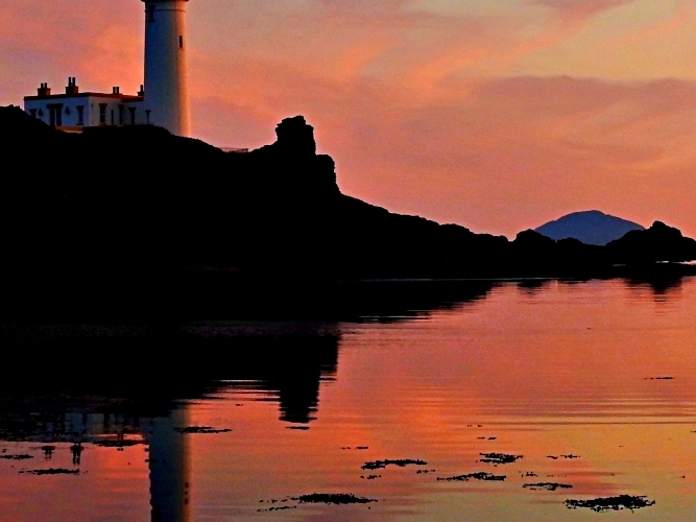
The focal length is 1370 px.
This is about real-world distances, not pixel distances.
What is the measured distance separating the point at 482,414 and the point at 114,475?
10.2 meters

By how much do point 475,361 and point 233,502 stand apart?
2328 centimetres

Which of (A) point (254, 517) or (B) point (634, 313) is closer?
(A) point (254, 517)

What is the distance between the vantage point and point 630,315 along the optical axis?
6564cm

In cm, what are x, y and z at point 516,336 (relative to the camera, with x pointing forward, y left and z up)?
(5153, -634, -287)

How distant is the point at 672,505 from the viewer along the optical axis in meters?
18.2

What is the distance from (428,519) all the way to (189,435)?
338 inches

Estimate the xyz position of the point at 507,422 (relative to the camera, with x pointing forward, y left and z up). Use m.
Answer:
(27.59, -3.23, -3.26)

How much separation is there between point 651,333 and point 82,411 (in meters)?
30.4

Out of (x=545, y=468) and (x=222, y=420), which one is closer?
(x=545, y=468)

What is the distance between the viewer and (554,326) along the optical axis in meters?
57.9

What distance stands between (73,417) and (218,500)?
9.83 metres

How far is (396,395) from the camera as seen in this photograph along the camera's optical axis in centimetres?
3246

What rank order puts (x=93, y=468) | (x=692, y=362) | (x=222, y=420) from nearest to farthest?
(x=93, y=468) → (x=222, y=420) → (x=692, y=362)

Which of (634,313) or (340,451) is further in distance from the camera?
(634,313)

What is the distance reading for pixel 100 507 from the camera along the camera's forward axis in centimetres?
1825

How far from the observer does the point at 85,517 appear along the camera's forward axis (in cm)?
1759

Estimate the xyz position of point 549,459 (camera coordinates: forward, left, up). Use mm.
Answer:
(22458, -3317, -3276)

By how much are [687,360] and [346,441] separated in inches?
762

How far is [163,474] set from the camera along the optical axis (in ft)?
68.3

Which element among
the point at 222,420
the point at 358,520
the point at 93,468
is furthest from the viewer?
the point at 222,420

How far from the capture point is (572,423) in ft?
89.8

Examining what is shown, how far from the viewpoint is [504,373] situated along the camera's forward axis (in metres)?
37.6
